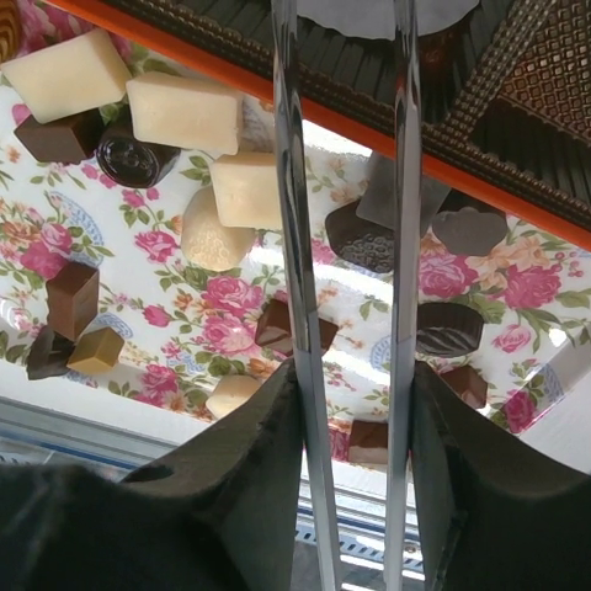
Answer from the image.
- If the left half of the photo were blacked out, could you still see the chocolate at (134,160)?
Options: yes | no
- no
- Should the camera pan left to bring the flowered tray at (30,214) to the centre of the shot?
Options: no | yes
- yes
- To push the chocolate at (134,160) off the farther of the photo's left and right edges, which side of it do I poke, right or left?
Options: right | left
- left
